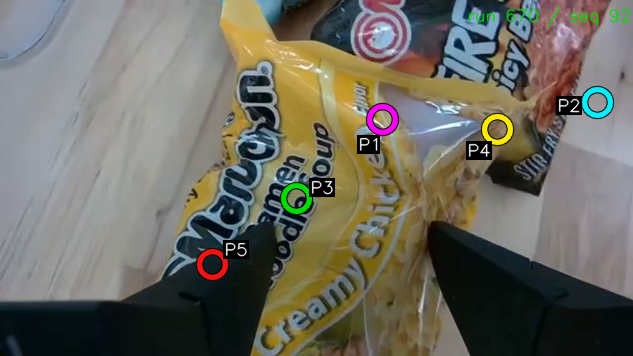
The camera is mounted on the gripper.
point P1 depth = 0.094m
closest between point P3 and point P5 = Point P5
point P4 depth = 0.102m
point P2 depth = 0.127m
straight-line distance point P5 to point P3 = 0.031m
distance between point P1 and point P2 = 0.099m
